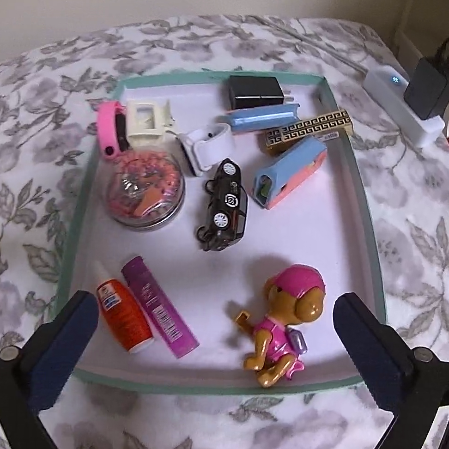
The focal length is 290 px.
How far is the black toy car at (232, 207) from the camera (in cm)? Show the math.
Actual span ≈ 2.8 cm
Endpoints: (209, 203), (247, 210)
Apparent span = sqrt((247 - 209)^2 + (210 - 203)^2) = 39 px
Distance from the camera = focal length * actual span / apparent span = 290 * 2.8 / 39 = 20.8 cm
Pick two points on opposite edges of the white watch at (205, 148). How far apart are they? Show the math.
Actual span ≈ 4.0 cm
Endpoints: (187, 157), (232, 135)
Apparent span = sqrt((232 - 187)^2 + (157 - 135)^2) = 50 px
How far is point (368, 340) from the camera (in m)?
0.074
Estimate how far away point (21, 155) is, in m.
0.289
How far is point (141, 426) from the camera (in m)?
0.158
